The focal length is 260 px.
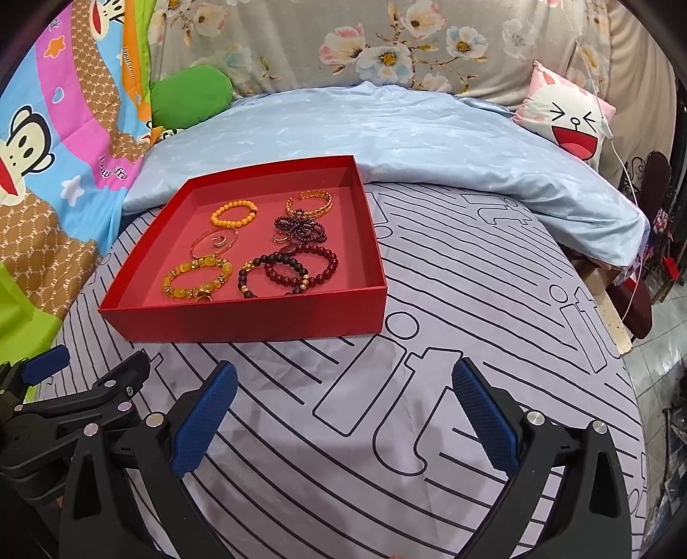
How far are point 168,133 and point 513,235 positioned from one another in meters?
0.988

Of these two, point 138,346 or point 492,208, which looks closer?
point 138,346

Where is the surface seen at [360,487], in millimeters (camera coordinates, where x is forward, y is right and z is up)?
(124, 9, -116)

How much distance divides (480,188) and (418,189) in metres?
0.100

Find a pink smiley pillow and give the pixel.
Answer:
(567, 116)

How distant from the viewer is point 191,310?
0.516 feet

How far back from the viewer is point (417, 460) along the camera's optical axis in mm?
132

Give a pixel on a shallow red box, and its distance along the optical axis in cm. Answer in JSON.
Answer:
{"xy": [258, 318], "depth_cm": 16.9}

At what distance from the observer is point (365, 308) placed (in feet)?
0.550

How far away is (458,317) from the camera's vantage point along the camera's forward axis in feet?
0.656

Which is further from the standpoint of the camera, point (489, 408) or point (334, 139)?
point (334, 139)

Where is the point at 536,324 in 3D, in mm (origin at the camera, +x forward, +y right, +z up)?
(187, 167, -31)

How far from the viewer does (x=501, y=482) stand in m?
0.113

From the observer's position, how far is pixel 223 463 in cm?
13.2

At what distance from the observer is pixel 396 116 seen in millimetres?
546

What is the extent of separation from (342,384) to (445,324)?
9.2 centimetres

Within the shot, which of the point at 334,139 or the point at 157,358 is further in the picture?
the point at 334,139

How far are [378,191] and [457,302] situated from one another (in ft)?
0.649

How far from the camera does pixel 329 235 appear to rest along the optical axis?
0.905ft
